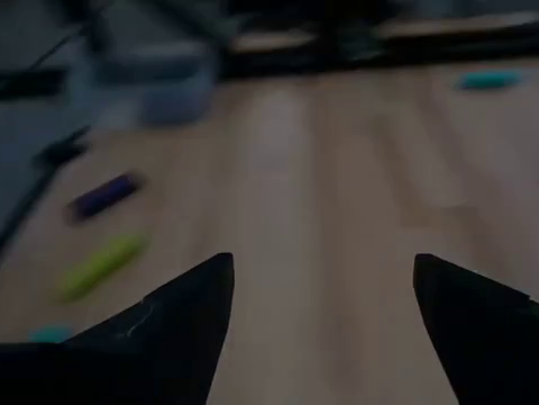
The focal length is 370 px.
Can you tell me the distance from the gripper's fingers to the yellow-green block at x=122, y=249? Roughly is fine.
Approximately 11in.

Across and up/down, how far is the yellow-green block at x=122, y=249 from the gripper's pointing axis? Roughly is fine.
7in to the left, 4in down.

